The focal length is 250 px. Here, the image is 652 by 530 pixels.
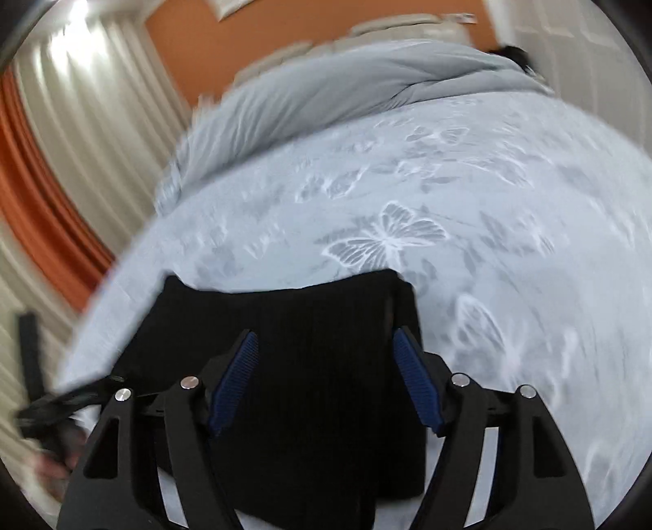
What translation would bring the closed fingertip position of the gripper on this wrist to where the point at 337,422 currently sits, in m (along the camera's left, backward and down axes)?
(-0.008, -0.019, 0.072)

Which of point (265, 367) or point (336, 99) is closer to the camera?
point (265, 367)

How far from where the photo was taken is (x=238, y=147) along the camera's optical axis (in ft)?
2.668

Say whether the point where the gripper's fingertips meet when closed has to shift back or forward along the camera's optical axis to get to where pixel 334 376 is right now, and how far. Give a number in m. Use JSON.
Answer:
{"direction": "forward", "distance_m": 0.045}

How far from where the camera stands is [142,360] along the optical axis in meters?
0.267

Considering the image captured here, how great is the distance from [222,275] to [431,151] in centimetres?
41.6

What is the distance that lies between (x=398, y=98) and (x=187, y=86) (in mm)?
2112

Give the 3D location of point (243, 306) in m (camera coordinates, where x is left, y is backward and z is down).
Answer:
(0.094, -0.277, 0.049)

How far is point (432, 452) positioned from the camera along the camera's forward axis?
0.382ft

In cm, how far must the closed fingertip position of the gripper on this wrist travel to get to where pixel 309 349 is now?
7.9

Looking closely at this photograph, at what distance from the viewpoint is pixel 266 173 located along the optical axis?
0.631 meters

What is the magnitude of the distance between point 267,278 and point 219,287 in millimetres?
86

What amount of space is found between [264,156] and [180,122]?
176.3cm

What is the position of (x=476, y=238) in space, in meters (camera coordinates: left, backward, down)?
(-0.157, -0.225, -0.027)

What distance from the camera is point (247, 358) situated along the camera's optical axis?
0.340ft

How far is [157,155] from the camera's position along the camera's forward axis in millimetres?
1524

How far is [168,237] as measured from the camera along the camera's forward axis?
0.609m

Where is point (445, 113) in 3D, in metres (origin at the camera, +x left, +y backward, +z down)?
(-0.335, -0.540, -0.417)

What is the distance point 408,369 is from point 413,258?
0.536 feet

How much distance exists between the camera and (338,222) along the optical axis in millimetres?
333

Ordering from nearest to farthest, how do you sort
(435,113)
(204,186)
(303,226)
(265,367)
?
(265,367) → (303,226) → (435,113) → (204,186)

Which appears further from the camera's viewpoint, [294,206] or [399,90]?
[399,90]

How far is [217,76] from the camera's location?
1.559m

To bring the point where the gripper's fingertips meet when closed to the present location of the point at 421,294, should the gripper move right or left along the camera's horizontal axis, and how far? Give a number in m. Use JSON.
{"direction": "right", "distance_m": 0.084}

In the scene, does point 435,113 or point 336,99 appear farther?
point 336,99

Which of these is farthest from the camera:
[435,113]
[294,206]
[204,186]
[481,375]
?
[204,186]

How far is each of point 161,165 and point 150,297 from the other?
172.3cm
